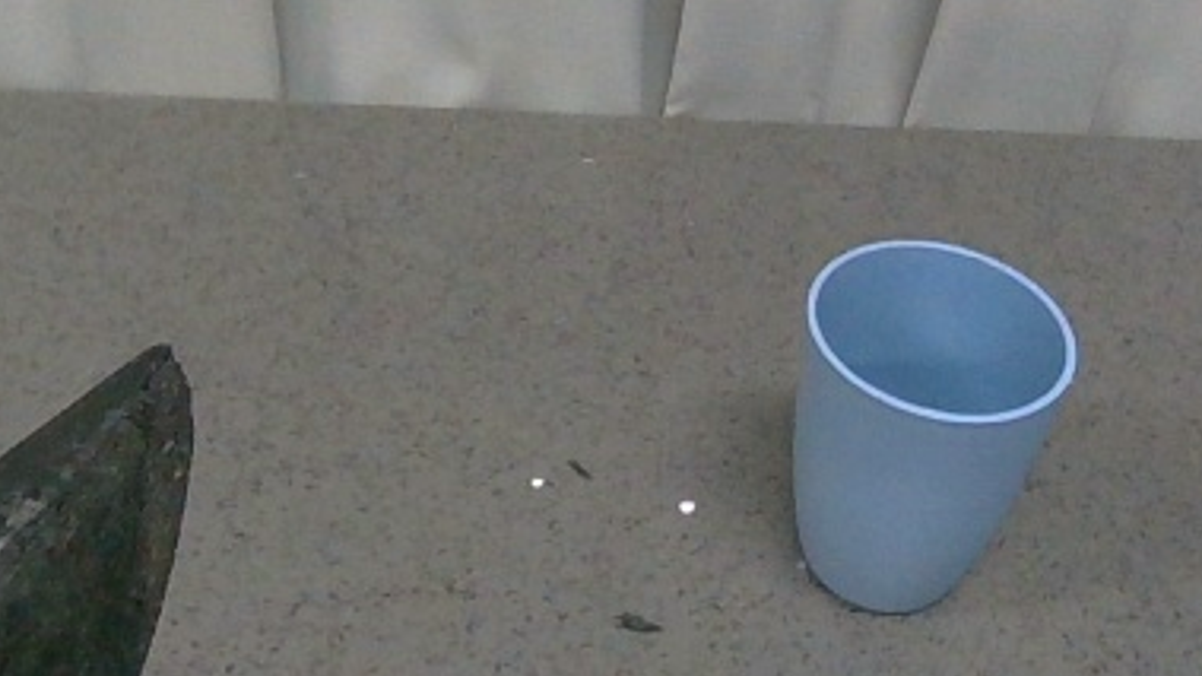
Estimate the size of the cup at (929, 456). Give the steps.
True size ≈ 11.7 cm
Endpoints: (914, 611), (950, 245)
Size in the image = √((950 − 914)² + (611 − 245)²) = 368 px
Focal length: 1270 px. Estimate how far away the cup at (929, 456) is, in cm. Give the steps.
Distance from the camera = focal length × true size ÷ size in the image = 1270 × 11.7 ÷ 368 = 40.4 cm
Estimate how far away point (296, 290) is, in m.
0.527
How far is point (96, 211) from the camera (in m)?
0.566
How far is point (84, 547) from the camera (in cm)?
8.1
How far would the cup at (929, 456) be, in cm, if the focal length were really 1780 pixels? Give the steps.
Distance from the camera = focal length × true size ÷ size in the image = 1780 × 11.7 ÷ 368 = 56.6 cm
